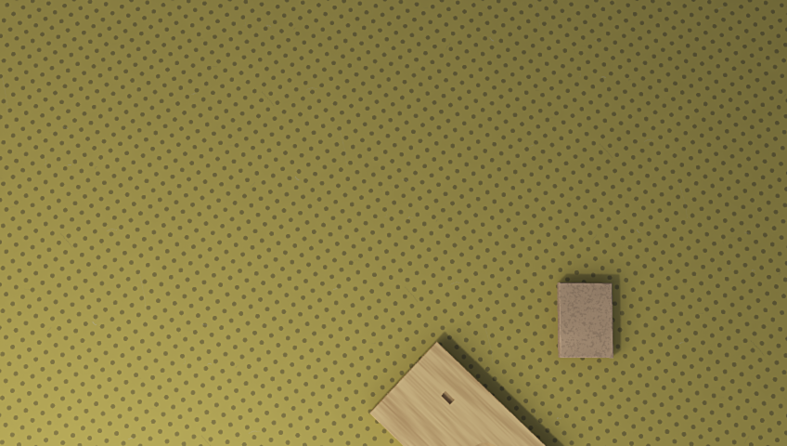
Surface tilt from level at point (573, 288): 1°
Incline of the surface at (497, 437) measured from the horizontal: 0°
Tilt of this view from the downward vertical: 7°
